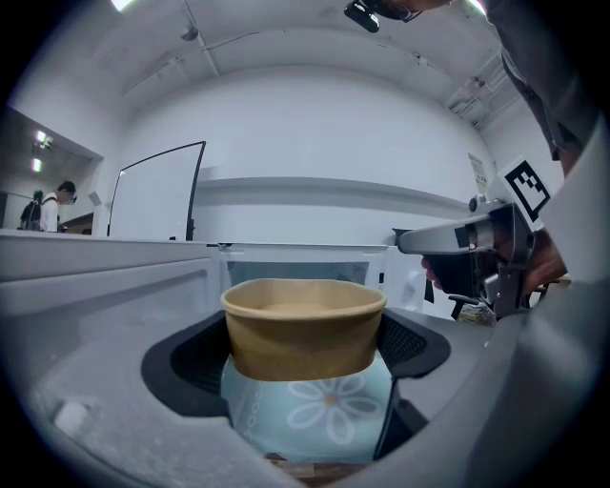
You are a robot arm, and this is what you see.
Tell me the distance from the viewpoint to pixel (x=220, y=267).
Maybe 236 millimeters.
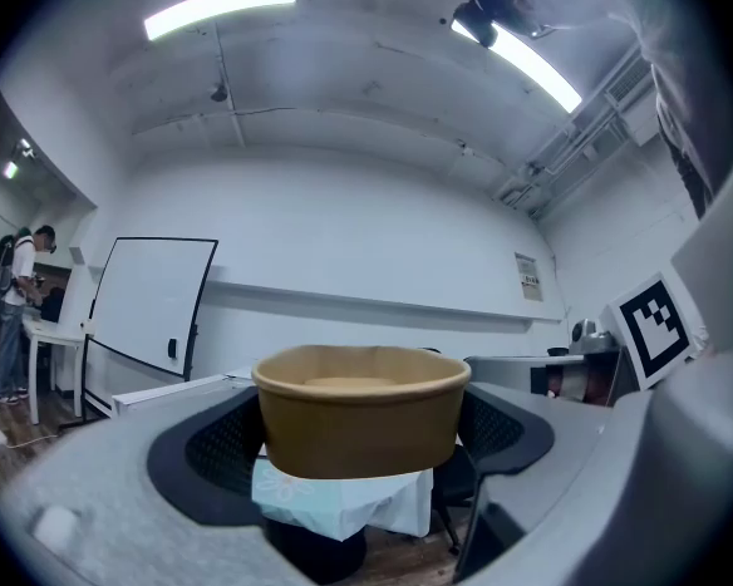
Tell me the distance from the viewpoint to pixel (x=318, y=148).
Maybe 1732 millimeters.
